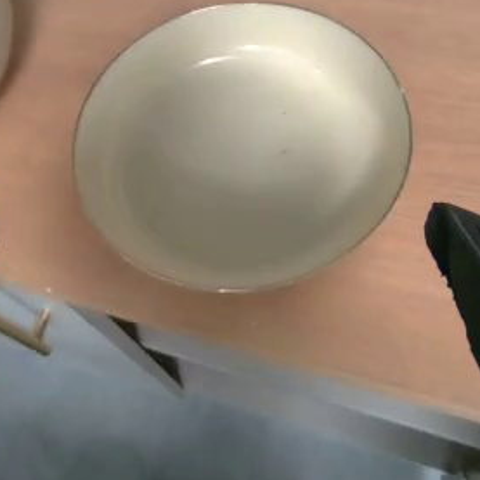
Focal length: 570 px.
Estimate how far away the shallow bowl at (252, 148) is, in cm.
26.1
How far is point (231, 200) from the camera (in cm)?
26.5
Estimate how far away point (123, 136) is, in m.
0.29
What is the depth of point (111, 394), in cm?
102.8
